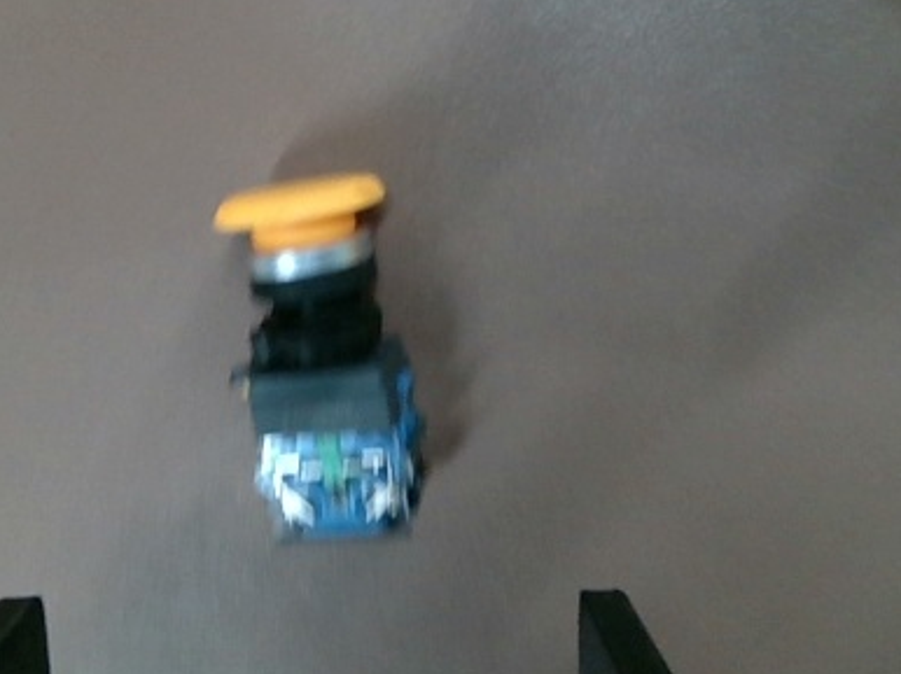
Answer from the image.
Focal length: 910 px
Along the camera's viewing axis, the yellow-capped button is 195 millimetres out.
Measured left/right from the fingertips, the yellow-capped button sits 3 millimetres left.
In the camera picture, the jaws need to travel toward the yellow-capped button by going up.
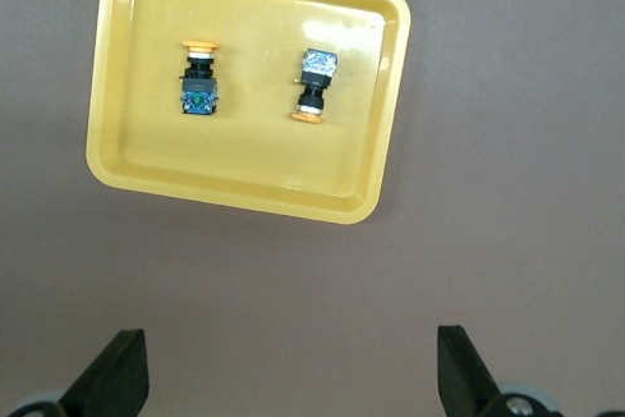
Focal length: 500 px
Along the camera's viewing axis, the yellow tray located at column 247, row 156 is 578 millimetres out.
Measured left/right from the fingertips, the yellow tray sits 76 millimetres left.
In the camera picture, the jaws need to travel toward the yellow tray by going up.
